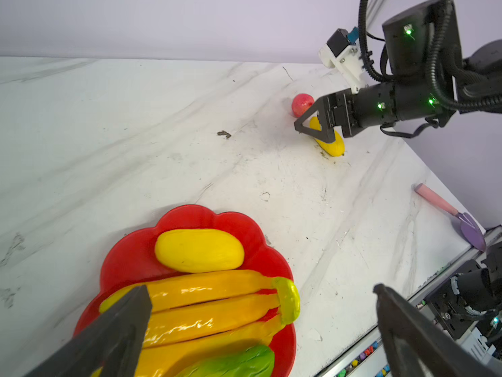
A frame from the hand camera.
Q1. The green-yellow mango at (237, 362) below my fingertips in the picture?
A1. Yes.

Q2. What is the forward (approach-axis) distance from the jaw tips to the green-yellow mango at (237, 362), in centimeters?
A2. About 6.9 centimetres.

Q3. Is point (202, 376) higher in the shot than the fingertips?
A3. No.

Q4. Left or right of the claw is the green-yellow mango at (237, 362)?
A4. Left, no doubt.

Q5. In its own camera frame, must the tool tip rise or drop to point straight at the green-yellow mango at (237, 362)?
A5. Head down to aim at the green-yellow mango at (237, 362).

